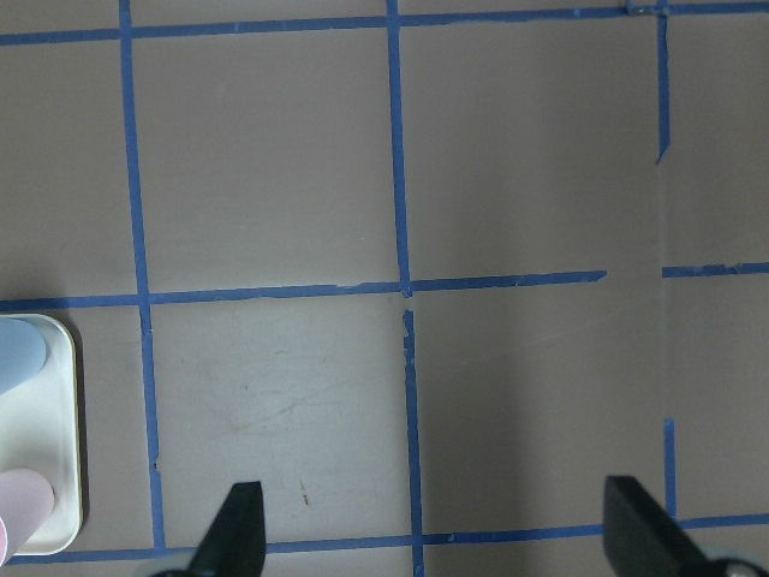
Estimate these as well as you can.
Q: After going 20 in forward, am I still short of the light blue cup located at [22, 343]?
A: No.
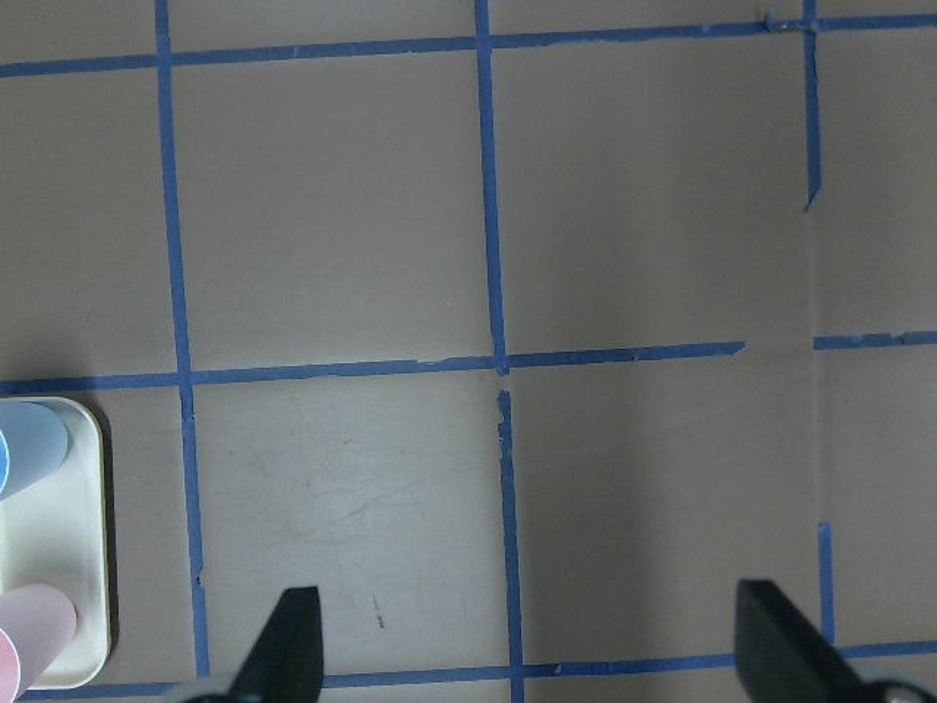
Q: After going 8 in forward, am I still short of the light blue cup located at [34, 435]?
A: Yes.
